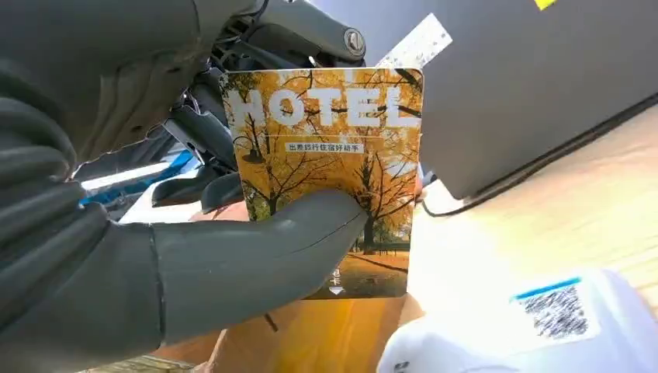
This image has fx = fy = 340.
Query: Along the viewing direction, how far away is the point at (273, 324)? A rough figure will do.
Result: 0.12 metres
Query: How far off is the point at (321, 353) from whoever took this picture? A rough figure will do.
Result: 0.14 metres
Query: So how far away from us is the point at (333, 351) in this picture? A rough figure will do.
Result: 0.14 metres
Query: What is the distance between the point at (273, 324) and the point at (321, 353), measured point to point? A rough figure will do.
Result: 0.03 metres
